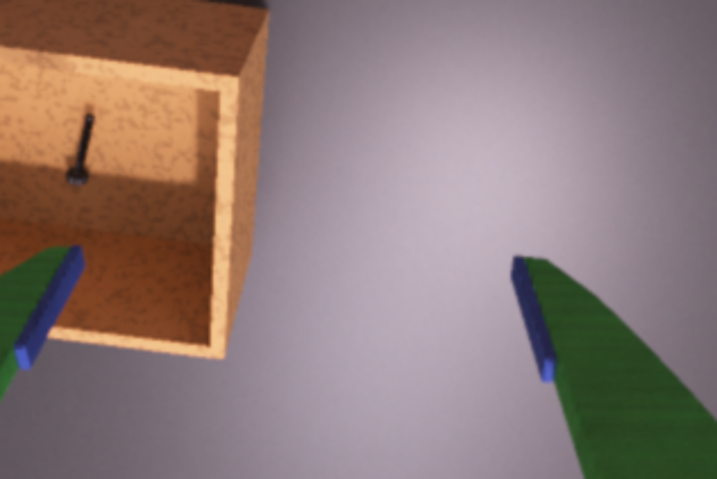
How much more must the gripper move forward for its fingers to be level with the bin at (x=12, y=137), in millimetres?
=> Looks like 87 mm.
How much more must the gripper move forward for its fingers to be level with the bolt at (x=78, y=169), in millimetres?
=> Looks like 82 mm.
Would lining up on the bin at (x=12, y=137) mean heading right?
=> No.
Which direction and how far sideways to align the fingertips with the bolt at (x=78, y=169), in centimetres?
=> 7.7 cm to the left, more or less.
